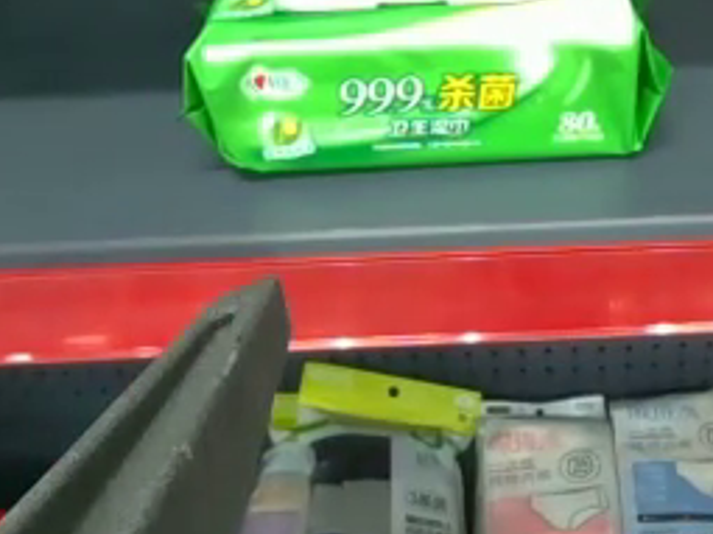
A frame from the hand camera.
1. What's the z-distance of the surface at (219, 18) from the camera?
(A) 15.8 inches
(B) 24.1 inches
A
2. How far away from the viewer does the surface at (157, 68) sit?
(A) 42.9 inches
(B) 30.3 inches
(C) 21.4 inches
C
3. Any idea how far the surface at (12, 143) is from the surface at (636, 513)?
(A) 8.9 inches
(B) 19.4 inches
B
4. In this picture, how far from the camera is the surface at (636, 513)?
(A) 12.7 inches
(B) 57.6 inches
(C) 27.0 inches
C
